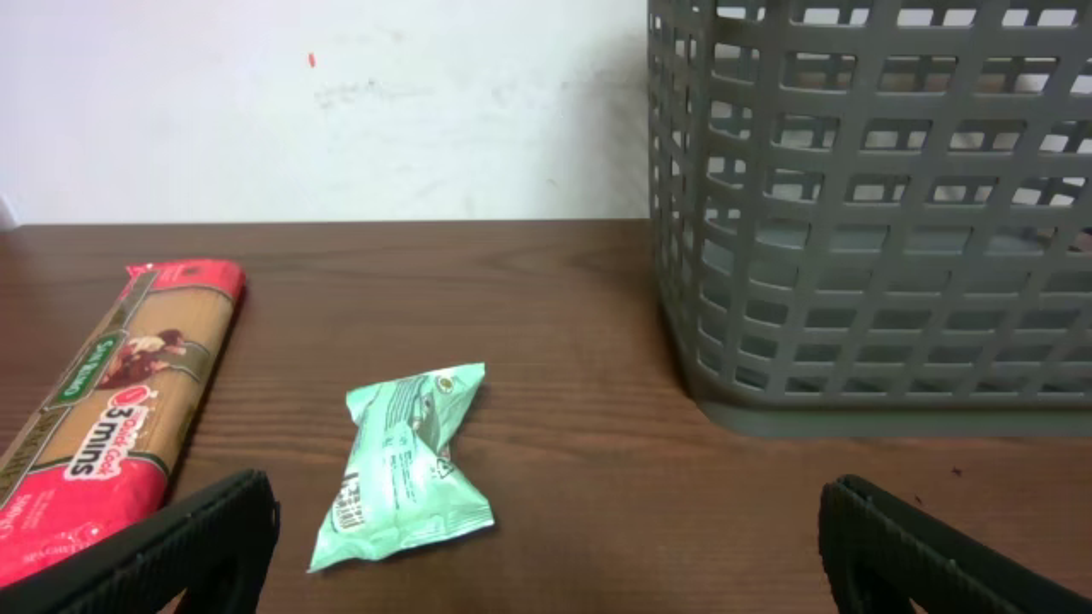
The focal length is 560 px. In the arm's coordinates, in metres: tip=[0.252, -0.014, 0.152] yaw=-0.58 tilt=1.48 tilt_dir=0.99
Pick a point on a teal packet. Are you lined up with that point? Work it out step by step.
Teal packet: pixel (406, 502)
Going straight down, the gripper lands: below the image
Gap right in the image ~ -0.063 m
Gap up in the image ~ 0.105 m
Image right, in the arm's axes = (cos(yaw), sin(yaw)) = (cos(-0.58), sin(-0.58)) = (0.836, -0.548)
Image up, in the arm's axes = (-sin(yaw), cos(yaw)) = (0.548, 0.836)
Move = gap right * image right + gap up * image up = -0.063 * (0.836, -0.548) + 0.105 * (0.548, 0.836) = (0.005, 0.122) m
Goal = tip + move = (0.252, -0.014) + (0.005, 0.122) = (0.257, 0.108) m
Distance to move = sqrt(0.005**2 + 0.122**2) = 0.122 m
Lined up (within 0.02 m)? 0.122 >= 0.02, so no
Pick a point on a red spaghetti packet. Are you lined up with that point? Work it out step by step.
Red spaghetti packet: pixel (89, 459)
Going straight down, the gripper lands: below the image
Gap right in the image ~ -0.229 m
Gap up in the image ~ 0.131 m
Image right, in the arm's axes = (cos(yaw), sin(yaw)) = (cos(-0.58), sin(-0.58)) = (0.836, -0.548)
Image up, in the arm's axes = (-sin(yaw), cos(yaw)) = (0.548, 0.836)
Move = gap right * image right + gap up * image up = -0.229 * (0.836, -0.548) + 0.131 * (0.548, 0.836) = (-0.120, 0.235) m
Goal = tip + move = (0.252, -0.014) + (-0.120, 0.235) = (0.132, 0.221) m
Distance to move = sqrt((-0.120)**2 + 0.235**2) = 0.264 m
Lined up (within 0.02 m)? 0.264 >= 0.02, so no
